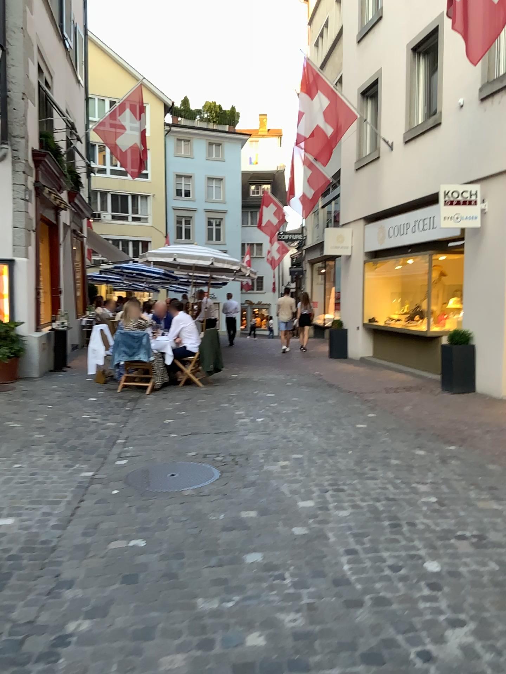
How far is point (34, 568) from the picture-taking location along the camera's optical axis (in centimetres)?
282

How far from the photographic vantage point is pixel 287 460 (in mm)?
4598

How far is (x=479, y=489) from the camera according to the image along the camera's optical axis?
13.3 feet

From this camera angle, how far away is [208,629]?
2.31m

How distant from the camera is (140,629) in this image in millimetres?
2312

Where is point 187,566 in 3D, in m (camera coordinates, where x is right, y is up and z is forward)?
(-0.33, -1.20, 2.84)

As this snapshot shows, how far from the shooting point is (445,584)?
105 inches

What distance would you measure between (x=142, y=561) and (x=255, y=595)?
0.68 meters

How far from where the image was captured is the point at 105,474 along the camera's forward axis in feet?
13.9

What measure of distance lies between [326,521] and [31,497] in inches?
77.5

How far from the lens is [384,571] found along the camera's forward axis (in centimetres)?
279

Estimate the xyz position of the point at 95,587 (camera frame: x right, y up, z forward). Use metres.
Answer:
(-0.74, -1.22, 2.65)

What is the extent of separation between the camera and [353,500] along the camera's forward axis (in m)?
3.76

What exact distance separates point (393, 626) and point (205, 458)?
8.33ft

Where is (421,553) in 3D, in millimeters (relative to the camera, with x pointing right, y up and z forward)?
(912, -1201, 3000)
